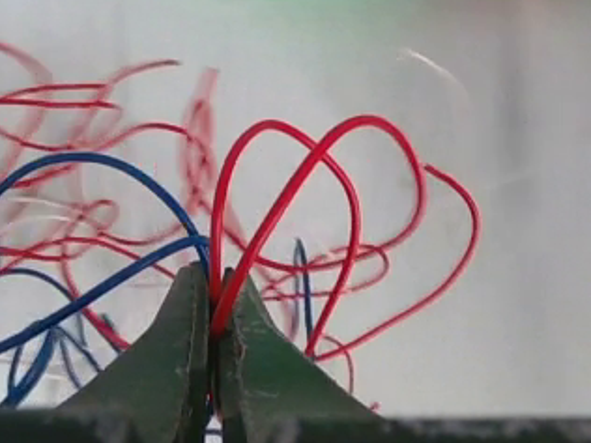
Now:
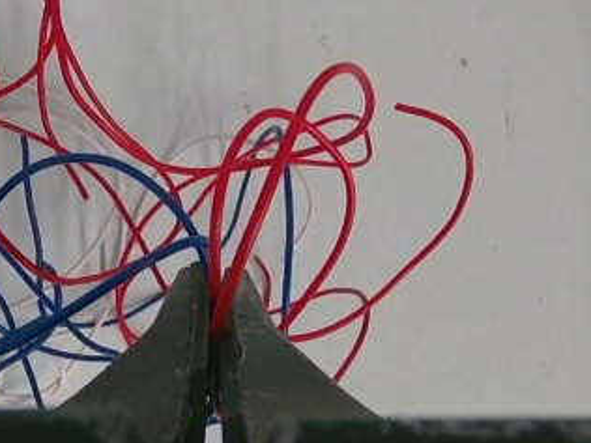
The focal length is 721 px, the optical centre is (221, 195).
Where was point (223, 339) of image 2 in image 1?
on the gripper
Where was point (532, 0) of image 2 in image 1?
[459, 134]
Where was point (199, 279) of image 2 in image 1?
on the gripper
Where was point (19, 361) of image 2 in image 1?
moved
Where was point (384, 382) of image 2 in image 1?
hidden
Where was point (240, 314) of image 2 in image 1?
on the gripper
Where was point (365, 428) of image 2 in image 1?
on the gripper
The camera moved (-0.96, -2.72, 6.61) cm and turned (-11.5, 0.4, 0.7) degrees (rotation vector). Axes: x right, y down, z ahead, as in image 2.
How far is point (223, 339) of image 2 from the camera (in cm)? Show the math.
Same point in image 1: it moves with the camera, so can't triangulate
Estimated depth ≈ 10.2 cm
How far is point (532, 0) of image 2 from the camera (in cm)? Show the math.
Same point in image 1: (459, 134)
Lens distortion: small
Corrected for the turn = (459, 134) rotated by (11.5, -0.4, -0.7) degrees = (461, -19)
Parallax in x = 461 - 532 = -71 px
Pixels from centre = 461 - 221 = 240 px
Depth = (focal length * move right - pixels from centre * move ahead) / parallax = (721 * (-0.96) - 240 * 6.61) / (-71) = (-692.16 - 1586.4) / (-71) = -2278.56 / (-71) = 32.1 cm
